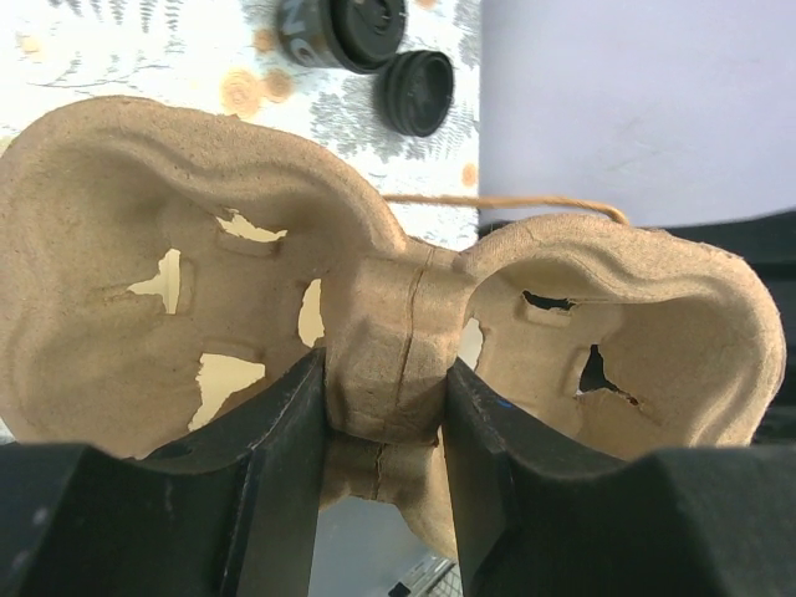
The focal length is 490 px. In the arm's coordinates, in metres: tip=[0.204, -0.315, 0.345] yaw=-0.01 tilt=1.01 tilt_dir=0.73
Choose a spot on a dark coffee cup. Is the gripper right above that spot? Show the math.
Dark coffee cup: pixel (355, 36)
Going straight down, the gripper lands at: (51, 249)
Error right in the picture ≈ 0.194 m
Error up in the picture ≈ 0.156 m
Picture right, in the arm's axes = (cos(yaw), sin(yaw)) = (cos(-0.01), sin(-0.01)) = (1.000, -0.010)
Picture up, in the arm's axes = (-sin(yaw), cos(yaw)) = (0.010, 1.000)
Move = error right · picture right + error up · picture up = 0.194 · (1.000, -0.010) + 0.156 · (0.010, 1.000) = (0.196, 0.154) m
New position = tip + move = (0.204, -0.315) + (0.196, 0.154) = (0.400, -0.161) m
Distance to move = √(0.196² + 0.154²) = 0.249 m
Lined up (within 0.02 m)? 0.249 ≥ 0.02, so no
